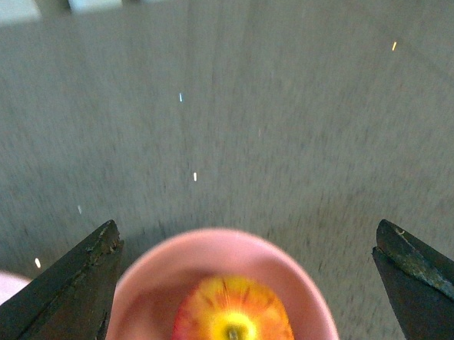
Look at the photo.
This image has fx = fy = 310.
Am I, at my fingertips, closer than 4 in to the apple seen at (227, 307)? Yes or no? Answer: yes
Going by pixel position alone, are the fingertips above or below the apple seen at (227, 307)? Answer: above
